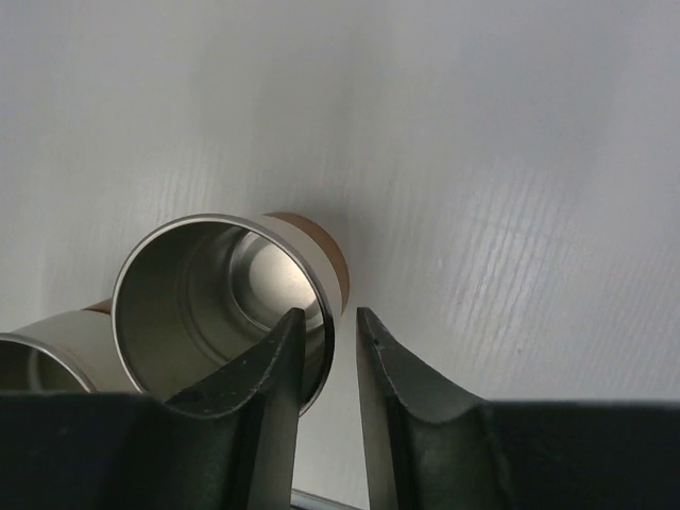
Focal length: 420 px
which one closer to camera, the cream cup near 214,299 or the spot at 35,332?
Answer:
The spot at 35,332.
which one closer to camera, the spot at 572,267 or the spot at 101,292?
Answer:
The spot at 572,267.
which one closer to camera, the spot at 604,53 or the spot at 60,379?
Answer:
The spot at 604,53.
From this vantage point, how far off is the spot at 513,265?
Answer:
Approximately 7.8 in.
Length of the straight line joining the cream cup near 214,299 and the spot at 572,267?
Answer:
Approximately 6.6 in.
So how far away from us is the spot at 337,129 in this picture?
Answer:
Approximately 7.8 in.
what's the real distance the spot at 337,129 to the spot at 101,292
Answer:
Approximately 6.4 in.
